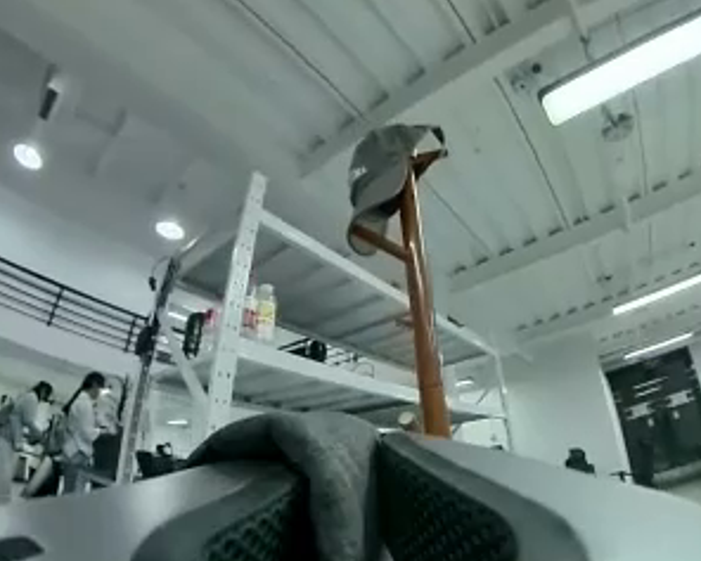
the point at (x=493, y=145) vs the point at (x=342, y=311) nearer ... The point at (x=342, y=311)
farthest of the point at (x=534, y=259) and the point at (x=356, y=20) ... The point at (x=534, y=259)
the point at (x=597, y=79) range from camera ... 126 centimetres
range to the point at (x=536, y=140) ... 204 centimetres
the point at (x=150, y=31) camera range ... 142 centimetres
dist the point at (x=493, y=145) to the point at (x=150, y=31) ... 209 centimetres
